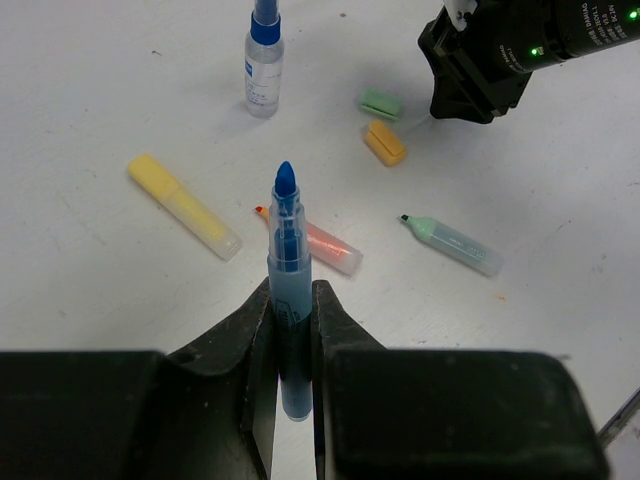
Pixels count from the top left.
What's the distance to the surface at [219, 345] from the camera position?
8.4 cm.

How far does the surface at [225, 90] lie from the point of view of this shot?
38.5 cm.

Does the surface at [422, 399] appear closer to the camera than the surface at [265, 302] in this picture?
Yes.

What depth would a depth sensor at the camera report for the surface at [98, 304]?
31.3 cm.

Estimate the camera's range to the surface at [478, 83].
31.1 cm.

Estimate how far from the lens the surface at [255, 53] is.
30.7 cm.

